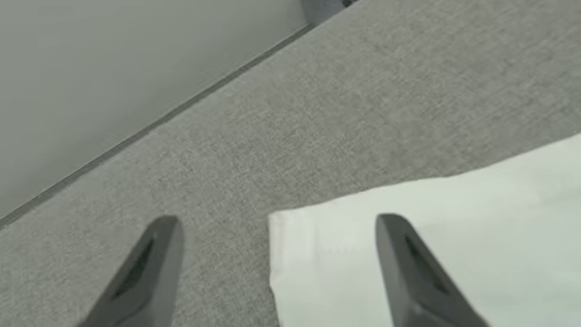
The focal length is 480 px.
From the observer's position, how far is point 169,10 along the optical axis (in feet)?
1.54

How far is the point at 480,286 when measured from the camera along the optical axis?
0.13 m

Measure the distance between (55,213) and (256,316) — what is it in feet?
0.33

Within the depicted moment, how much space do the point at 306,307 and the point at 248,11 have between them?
1.385 feet

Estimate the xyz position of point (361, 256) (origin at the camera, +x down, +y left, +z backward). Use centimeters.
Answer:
(2.8, -2.1, -14.4)

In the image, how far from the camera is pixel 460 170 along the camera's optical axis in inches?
5.96

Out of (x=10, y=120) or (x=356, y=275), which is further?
(x=10, y=120)

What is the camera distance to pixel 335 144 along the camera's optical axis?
0.17 meters

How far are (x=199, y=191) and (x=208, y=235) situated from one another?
19 millimetres

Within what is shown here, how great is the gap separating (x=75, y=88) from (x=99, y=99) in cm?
2.8

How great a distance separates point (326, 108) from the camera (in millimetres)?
179

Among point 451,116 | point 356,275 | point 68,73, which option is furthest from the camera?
point 68,73

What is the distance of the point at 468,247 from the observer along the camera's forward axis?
0.14 meters

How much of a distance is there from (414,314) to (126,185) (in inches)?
5.40

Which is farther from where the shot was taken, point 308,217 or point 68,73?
point 68,73

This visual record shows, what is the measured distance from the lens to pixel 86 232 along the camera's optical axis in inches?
6.95

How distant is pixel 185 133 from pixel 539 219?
0.429 feet

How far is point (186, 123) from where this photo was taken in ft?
0.65

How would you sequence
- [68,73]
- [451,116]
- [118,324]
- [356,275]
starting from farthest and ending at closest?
[68,73] → [451,116] → [356,275] → [118,324]

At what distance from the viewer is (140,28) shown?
0.47 metres

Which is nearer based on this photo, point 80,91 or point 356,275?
point 356,275

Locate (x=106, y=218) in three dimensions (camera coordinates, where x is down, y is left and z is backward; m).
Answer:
(0.021, 0.069, -0.178)

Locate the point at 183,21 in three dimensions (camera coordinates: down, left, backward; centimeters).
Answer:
(-14.1, 10.6, -48.5)
